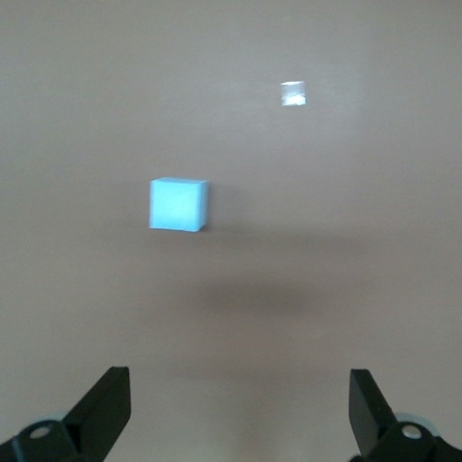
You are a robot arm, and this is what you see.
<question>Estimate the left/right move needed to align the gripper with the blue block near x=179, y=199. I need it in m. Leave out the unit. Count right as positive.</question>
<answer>-0.098</answer>
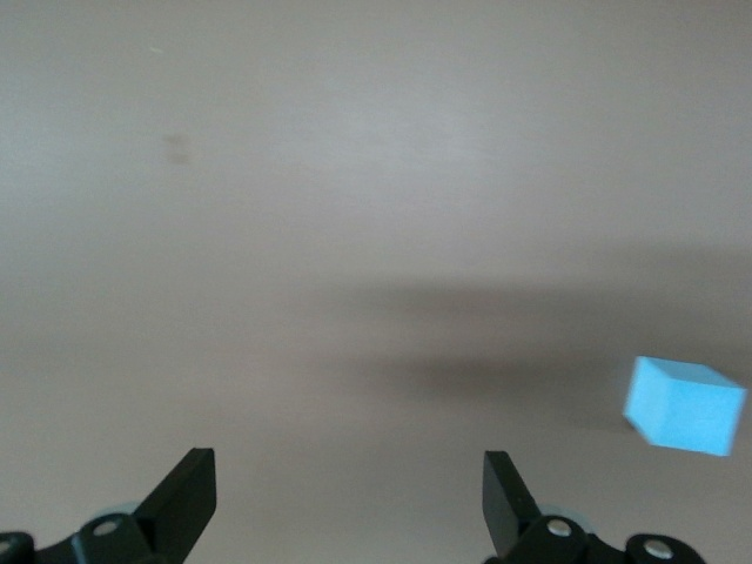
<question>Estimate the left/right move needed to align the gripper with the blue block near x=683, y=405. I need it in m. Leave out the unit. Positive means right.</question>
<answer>0.268</answer>
